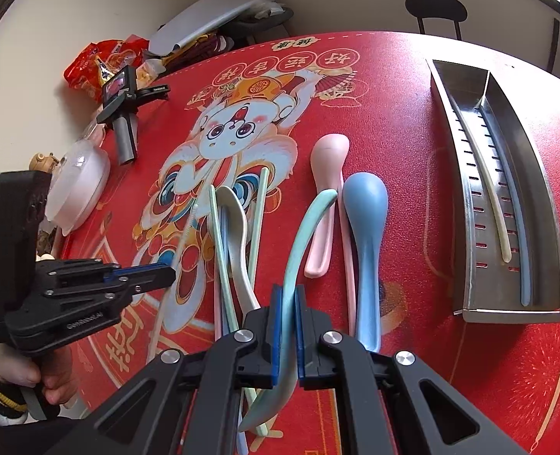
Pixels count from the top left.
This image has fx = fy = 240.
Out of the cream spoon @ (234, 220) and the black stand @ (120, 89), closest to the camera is the cream spoon.
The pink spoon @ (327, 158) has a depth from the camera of 19.9 centimeters.
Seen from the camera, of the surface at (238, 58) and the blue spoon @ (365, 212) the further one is the surface at (238, 58).
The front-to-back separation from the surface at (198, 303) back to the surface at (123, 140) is 14.3 centimeters.
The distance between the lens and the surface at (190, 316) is 20.0 centimeters.
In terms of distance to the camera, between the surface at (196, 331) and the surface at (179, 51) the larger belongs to the surface at (179, 51).
